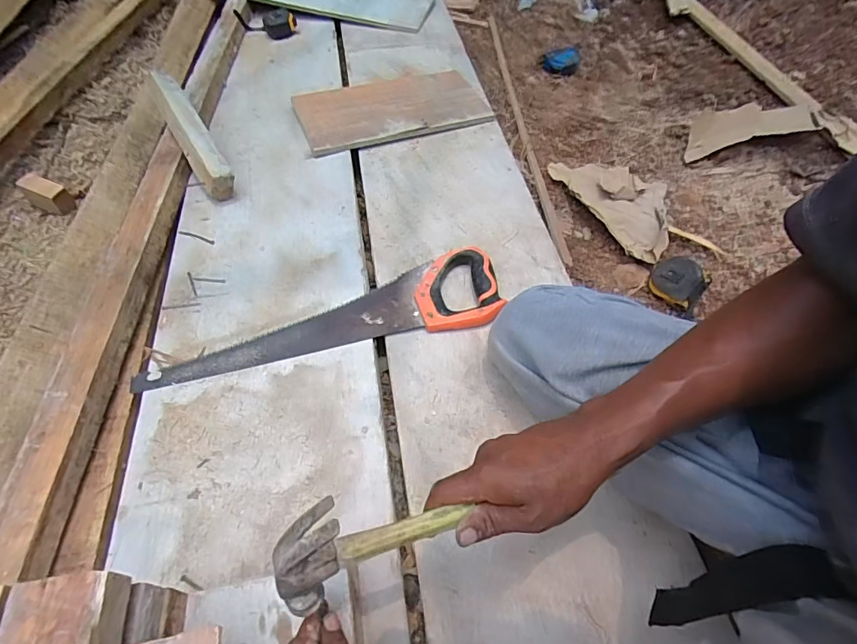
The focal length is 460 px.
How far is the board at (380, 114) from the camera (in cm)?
97.7
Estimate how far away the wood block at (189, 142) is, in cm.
83.7
